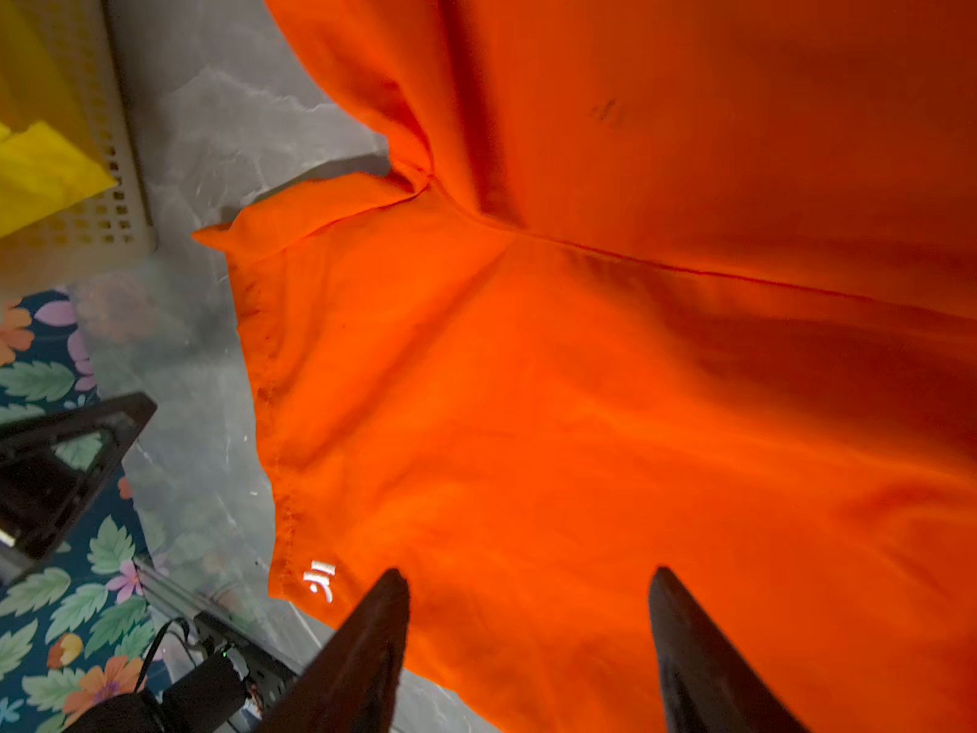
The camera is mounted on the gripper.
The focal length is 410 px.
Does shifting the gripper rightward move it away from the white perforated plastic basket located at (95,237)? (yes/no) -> yes
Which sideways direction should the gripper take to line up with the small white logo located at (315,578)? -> left
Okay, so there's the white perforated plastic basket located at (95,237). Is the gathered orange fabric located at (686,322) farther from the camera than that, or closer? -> closer
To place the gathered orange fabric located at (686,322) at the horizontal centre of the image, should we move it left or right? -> left
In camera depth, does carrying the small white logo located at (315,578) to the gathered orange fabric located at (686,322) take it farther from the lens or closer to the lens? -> closer
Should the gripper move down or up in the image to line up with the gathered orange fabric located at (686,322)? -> up
